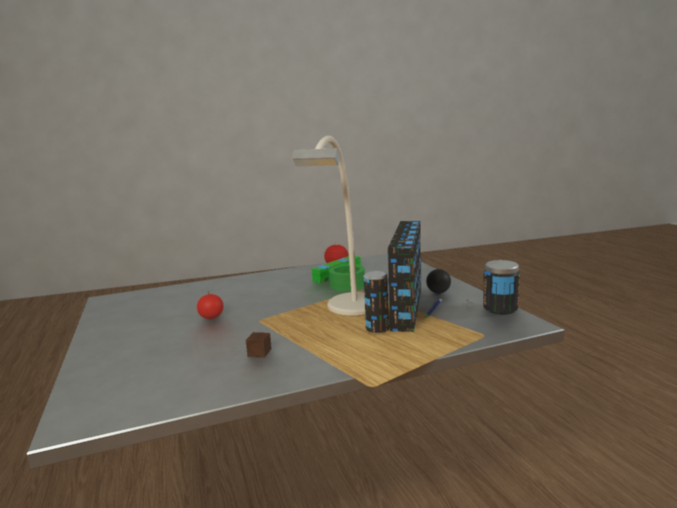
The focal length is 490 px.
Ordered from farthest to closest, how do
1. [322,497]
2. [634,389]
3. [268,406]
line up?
1. [634,389]
2. [322,497]
3. [268,406]

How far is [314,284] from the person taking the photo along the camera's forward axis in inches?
58.16

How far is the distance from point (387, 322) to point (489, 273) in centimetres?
27.9

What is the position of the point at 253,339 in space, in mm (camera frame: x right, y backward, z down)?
(-175, -1014, 176)

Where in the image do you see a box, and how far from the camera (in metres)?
[404, 276], 1.074 metres

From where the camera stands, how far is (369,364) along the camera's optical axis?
38.07 inches

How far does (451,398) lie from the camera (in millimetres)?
2145

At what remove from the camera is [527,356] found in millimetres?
2477

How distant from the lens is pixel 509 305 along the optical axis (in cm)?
116.5

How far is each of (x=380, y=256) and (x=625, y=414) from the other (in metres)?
1.200

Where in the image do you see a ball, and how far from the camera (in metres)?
(438, 281), 1.304 metres

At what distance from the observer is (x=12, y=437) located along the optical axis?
2.032m

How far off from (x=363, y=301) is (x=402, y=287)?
0.646 feet

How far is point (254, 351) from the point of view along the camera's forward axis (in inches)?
40.17

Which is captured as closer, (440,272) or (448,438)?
(440,272)

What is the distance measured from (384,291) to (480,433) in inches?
43.67

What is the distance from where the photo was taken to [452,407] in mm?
2076

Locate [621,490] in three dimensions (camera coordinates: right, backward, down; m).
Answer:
(0.902, -1.575, 0.754)

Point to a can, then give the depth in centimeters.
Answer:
(376, 302), 107.9 centimeters

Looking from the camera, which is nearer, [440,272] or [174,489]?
[440,272]
